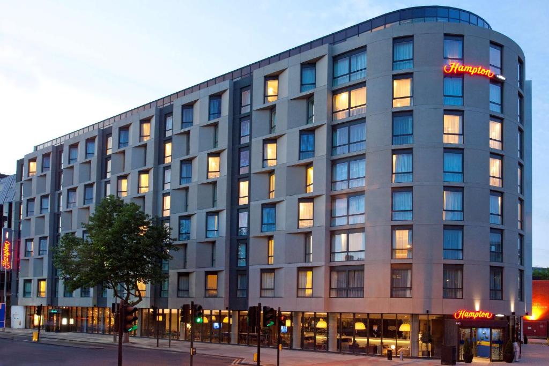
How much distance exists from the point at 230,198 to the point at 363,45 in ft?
67.6

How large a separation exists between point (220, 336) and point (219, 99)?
80.2ft

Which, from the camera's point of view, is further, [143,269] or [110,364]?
[143,269]

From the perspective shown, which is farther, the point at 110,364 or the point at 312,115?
the point at 312,115

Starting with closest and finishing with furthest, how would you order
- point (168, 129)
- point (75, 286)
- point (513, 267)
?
1. point (513, 267)
2. point (75, 286)
3. point (168, 129)

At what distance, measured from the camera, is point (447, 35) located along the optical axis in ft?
169

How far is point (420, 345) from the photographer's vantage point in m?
48.7

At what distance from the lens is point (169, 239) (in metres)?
67.0

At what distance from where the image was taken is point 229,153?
6469cm

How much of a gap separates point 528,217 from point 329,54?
26267mm

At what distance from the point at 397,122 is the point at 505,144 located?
909 centimetres

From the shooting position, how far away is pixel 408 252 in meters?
50.0

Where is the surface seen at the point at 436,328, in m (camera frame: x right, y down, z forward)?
(12.42, 11.21, 48.84)

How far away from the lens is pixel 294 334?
185 ft

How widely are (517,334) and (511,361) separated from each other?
914 centimetres

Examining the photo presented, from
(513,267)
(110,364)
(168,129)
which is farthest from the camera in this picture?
(168,129)

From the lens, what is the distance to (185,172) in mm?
70000

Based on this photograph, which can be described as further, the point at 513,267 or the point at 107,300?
the point at 107,300

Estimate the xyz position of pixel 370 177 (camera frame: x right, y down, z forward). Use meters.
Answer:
(7.86, -0.44, 51.91)

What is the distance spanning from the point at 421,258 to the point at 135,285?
29.5 meters

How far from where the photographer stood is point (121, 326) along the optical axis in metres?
25.3

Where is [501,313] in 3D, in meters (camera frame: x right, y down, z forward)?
(17.85, 10.24, 49.97)

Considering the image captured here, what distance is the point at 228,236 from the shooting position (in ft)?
209
